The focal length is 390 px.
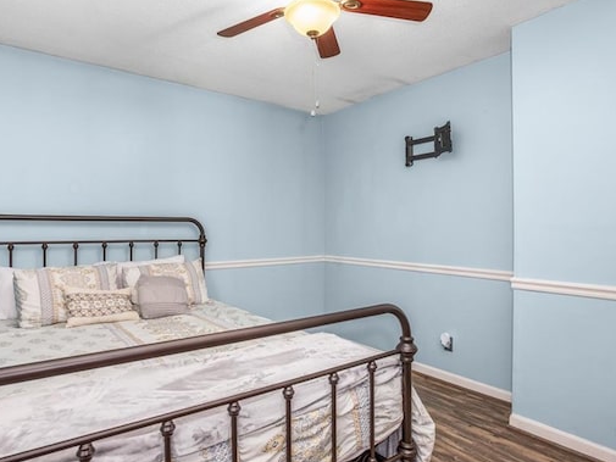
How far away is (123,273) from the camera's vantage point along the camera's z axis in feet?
9.19

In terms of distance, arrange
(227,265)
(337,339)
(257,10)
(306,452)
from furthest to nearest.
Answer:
(227,265)
(257,10)
(337,339)
(306,452)

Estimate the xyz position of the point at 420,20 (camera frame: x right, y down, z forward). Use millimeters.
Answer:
(518, -974, 1815)

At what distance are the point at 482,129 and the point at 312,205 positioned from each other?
1931mm

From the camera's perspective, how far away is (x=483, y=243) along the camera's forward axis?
295 centimetres

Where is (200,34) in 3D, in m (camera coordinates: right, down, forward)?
(-0.70, -1.28, 2.55)

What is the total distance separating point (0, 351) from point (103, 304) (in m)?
0.60

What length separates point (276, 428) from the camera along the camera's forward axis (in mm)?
1266

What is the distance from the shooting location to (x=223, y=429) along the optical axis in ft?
3.81

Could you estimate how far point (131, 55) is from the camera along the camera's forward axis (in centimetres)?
284

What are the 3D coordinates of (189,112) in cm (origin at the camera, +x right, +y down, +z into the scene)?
(-106, -106, 349)

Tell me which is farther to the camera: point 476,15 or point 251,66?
point 251,66

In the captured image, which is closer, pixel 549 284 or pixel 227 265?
pixel 549 284

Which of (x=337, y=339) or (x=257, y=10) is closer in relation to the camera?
(x=337, y=339)

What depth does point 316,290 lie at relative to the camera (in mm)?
4372

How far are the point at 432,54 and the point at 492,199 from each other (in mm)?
1150

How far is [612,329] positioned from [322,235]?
2817mm

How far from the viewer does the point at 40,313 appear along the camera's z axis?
91.7 inches

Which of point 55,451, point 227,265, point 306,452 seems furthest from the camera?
point 227,265

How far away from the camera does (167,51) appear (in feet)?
9.15

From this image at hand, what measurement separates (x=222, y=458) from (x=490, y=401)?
235 cm

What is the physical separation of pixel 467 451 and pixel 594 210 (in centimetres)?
150

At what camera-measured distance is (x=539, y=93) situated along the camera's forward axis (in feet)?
7.70
